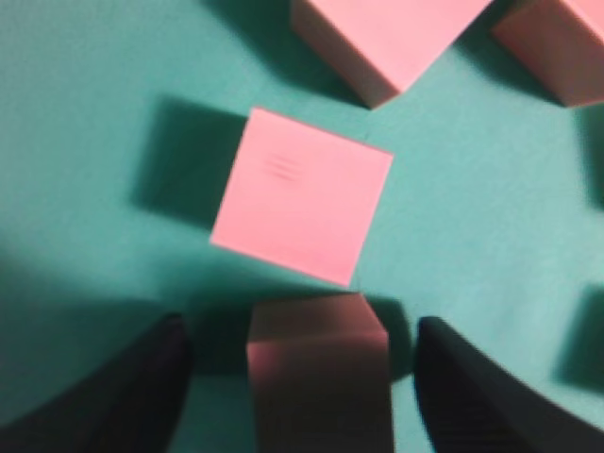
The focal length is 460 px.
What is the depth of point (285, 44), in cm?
12.0
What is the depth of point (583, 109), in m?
0.127
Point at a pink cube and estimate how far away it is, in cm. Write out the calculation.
Location: (305, 186)
Edge pixels: (231, 174), (370, 220)
Apparent size = sqrt((370 - 231)^2 + (220 - 174)^2) = 146 px
True size: about 3.0 cm
Depth = focal length * true size / apparent size = 460 * 3.0 / 146 = 9.5 cm
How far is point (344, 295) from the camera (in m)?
0.125
